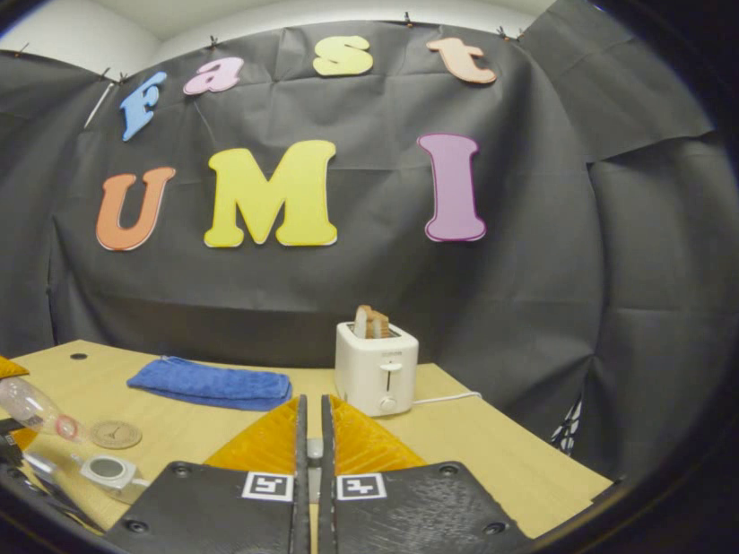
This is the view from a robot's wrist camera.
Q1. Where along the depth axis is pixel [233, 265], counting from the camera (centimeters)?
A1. 64.5 cm

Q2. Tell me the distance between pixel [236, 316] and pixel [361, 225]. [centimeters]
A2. 39.0 cm

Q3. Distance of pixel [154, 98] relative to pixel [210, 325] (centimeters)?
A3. 102.2 cm

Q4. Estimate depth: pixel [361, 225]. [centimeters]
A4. 65.1 cm

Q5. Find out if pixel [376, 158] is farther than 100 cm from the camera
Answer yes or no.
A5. no

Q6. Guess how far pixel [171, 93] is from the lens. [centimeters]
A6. 67.5 cm

